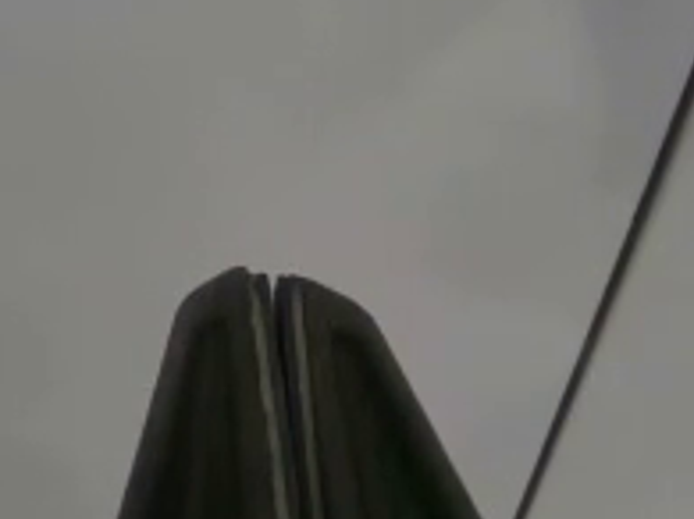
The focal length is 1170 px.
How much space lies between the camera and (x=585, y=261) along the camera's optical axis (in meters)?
0.358

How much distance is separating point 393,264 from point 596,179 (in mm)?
67

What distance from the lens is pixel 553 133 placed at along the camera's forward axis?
0.325 m

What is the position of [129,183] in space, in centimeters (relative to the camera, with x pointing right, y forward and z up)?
(-6.7, 35.2, 2.3)

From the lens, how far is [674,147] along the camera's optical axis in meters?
0.327

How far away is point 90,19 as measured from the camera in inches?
12.26

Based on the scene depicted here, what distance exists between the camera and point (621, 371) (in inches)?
15.40

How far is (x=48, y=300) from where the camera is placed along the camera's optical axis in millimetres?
394

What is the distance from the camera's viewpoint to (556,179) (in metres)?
0.337

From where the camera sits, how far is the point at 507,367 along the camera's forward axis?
396mm

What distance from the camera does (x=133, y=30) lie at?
1.024ft

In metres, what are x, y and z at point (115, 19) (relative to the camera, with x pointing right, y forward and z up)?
(-0.062, 0.311, 0.064)

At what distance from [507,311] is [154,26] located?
143mm

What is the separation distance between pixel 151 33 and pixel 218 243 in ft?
0.256

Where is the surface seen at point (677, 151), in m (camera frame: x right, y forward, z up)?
(0.086, 0.326, 0.028)
